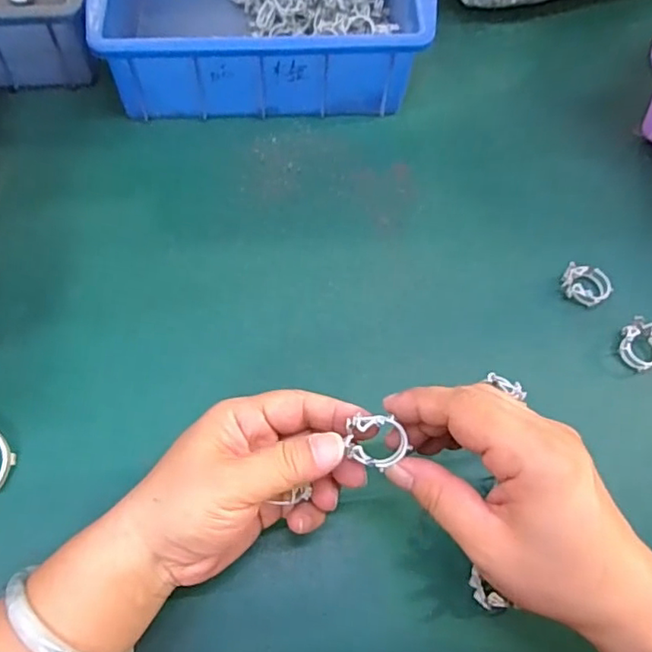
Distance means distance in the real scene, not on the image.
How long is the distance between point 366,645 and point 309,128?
363 millimetres

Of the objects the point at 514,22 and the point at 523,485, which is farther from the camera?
the point at 514,22

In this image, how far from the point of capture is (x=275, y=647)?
0.283 meters

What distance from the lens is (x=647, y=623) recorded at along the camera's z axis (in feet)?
0.695

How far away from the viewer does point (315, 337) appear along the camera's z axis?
368 millimetres

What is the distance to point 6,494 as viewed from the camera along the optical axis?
0.308 metres

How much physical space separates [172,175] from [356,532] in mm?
289

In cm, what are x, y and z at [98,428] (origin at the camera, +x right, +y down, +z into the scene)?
(-14.3, 6.4, 33.3)

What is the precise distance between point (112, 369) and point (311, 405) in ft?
0.505

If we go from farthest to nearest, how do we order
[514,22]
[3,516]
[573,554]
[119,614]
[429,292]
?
[514,22] → [429,292] → [3,516] → [119,614] → [573,554]

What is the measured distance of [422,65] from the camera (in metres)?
0.479

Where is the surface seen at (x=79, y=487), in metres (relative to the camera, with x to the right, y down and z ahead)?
(-0.148, 0.097, 0.316)

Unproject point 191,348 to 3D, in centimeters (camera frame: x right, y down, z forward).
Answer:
(-9.1, 1.6, 36.1)

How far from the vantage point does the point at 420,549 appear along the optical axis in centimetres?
31.2

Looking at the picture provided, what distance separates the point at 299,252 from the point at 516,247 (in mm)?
154

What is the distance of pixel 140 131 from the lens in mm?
440

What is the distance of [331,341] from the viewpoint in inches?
14.46

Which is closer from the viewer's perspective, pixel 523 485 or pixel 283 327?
pixel 523 485

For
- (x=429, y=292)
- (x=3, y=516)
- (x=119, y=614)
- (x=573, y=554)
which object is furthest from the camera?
(x=429, y=292)

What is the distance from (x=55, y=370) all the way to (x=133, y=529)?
0.155 meters

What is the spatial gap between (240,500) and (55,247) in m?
0.256

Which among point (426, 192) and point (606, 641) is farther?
point (426, 192)

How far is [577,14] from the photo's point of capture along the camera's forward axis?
522 millimetres
